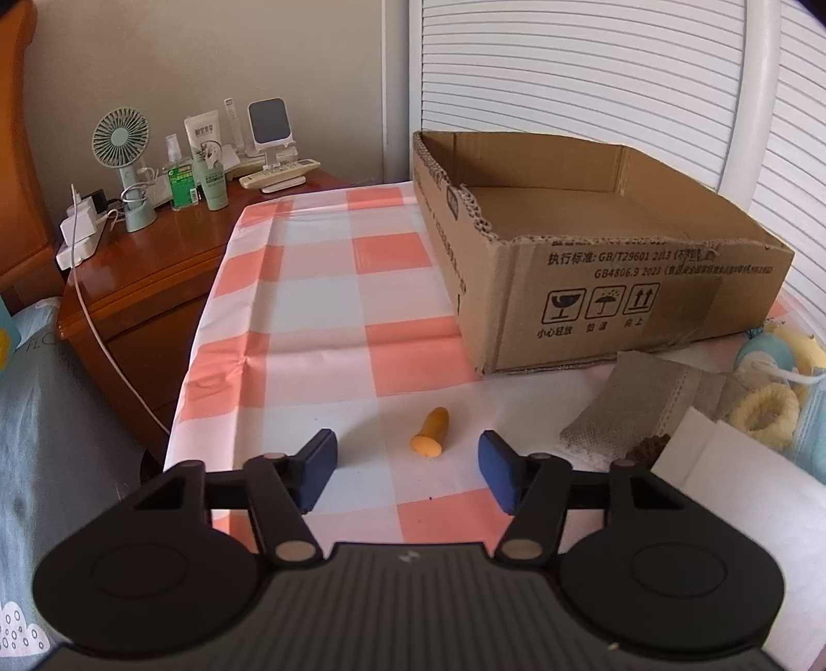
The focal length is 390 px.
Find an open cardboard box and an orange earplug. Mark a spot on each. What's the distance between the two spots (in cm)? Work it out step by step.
Open cardboard box: pixel (609, 288), depth ≈ 16.3 cm
Orange earplug: pixel (431, 439), depth ≈ 15.8 cm
Difference in the image plane ≈ 10.8 cm
Depth difference = 16.3 - 15.8 = 0.5 cm
Distance = √(difference in the image plane² + depth difference²) = √(10.8² + 0.5²) = 10.8 cm
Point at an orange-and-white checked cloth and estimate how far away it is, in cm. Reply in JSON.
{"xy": [320, 309], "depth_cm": 23.6}
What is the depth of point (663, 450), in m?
0.119
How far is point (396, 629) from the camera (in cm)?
4.2
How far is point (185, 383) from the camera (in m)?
0.196
